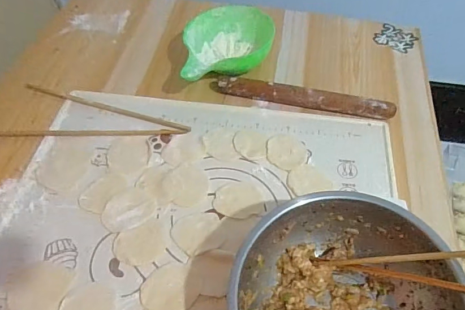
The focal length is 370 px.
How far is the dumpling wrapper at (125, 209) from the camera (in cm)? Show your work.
Edge pixels: (103, 224), (150, 197)
Physical span ~ 7.0 cm
Span in the image = sqrt((150 - 103)**2 + (224 - 197)**2) = 54 px
Distance from the camera = focal length * physical span / span in the image = 370 * 7.0 / 54 = 48.0 cm
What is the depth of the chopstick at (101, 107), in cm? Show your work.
Edge pixels: (26, 84), (189, 131)
Physical span ~ 25.5 cm
Span in the image = sqrt((189 - 26)**2 + (131 - 84)**2) = 170 px
Distance from the camera = focal length * physical span / span in the image = 370 * 25.5 / 170 = 55.5 cm
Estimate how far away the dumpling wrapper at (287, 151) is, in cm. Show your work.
Edge pixels: (266, 153), (308, 153)
Physical span ~ 6.1 cm
Span in the image = 308 - 266 = 42 px
Distance from the camera = focal length * physical span / span in the image = 370 * 6.1 / 42 = 53.7 cm
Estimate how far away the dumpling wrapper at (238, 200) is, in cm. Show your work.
Edge pixels: (212, 202), (264, 202)
Physical span ~ 6.9 cm
Span in the image = 264 - 212 = 52 px
Distance from the camera = focal length * physical span / span in the image = 370 * 6.9 / 52 = 49.1 cm
